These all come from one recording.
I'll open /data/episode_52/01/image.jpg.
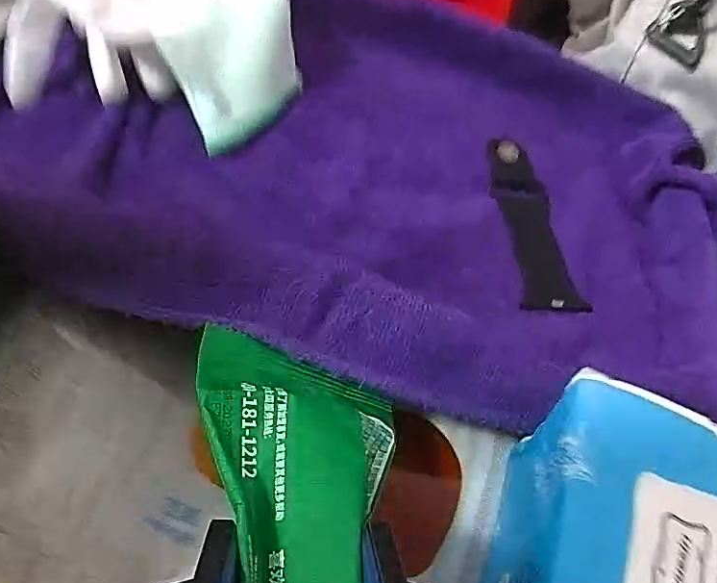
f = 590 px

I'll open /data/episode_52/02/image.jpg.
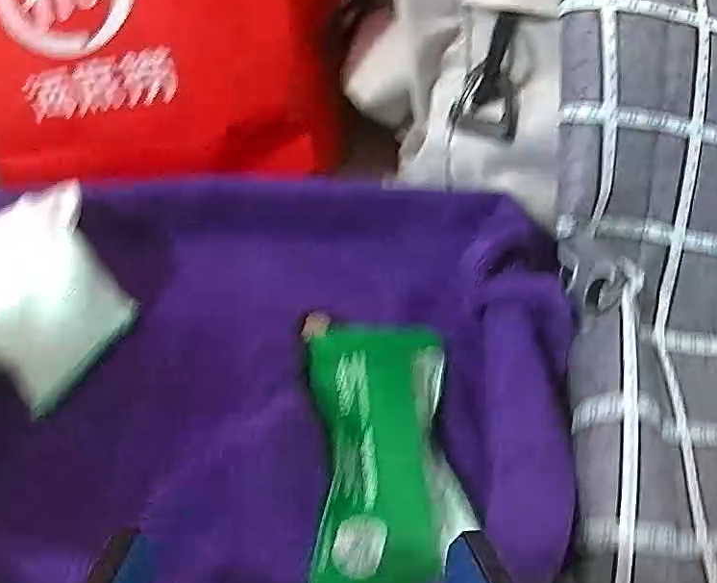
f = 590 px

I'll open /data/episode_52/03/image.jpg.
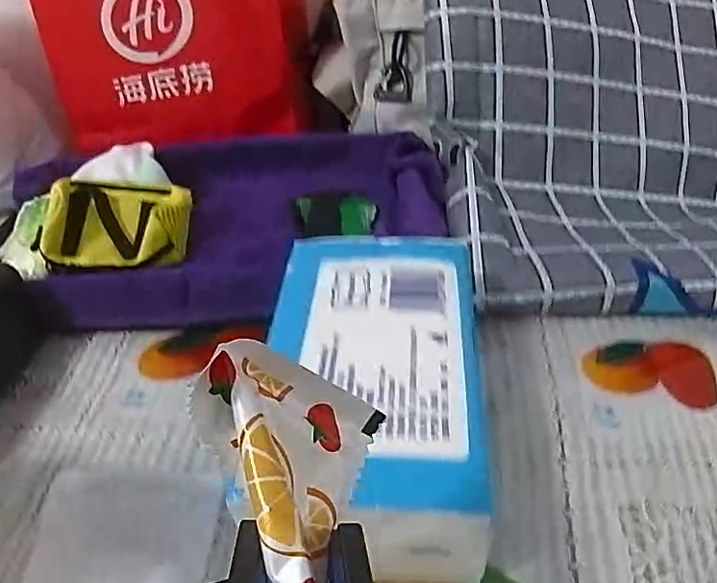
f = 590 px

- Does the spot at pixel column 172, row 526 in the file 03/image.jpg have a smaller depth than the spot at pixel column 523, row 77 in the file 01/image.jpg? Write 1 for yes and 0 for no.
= 1
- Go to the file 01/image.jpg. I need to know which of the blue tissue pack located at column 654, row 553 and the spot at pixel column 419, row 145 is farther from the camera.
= spot at pixel column 419, row 145
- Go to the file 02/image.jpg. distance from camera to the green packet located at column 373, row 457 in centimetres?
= 19.8
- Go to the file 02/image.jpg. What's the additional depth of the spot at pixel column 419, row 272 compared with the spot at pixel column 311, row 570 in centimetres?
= 10.9
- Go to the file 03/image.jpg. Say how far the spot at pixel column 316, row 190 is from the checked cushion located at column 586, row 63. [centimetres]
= 23.6
